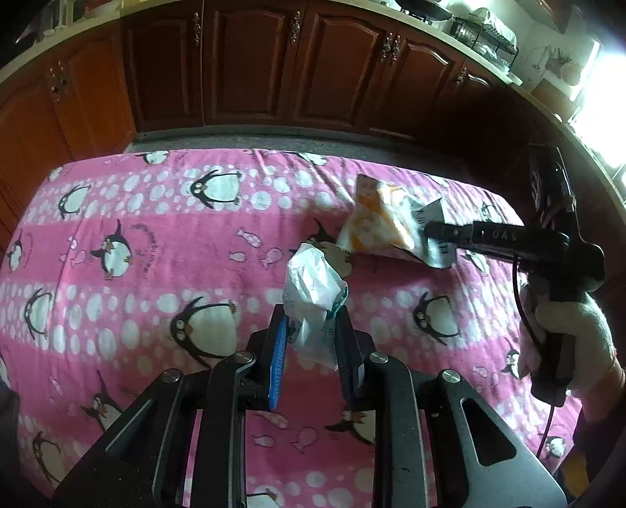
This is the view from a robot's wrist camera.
Find the distance between the orange-and-white snack bag at column 385, row 223 and the camera. (Unit: meters)
Answer: about 0.188 meters
which of the crumpled white plastic wrapper at column 313, row 289 and the pink penguin blanket at column 137, row 242 does the camera see from farther away
Answer: the pink penguin blanket
Along the viewing direction, how far away is the spot at column 288, row 229 in meters?
Answer: about 0.208 meters
Where along the depth axis is the spot at column 229, row 65, counting from the camera in meters?
Answer: about 0.738 meters
i need the depth for the spot at column 362, row 250
(Unit: meters)
Answer: about 0.194 meters
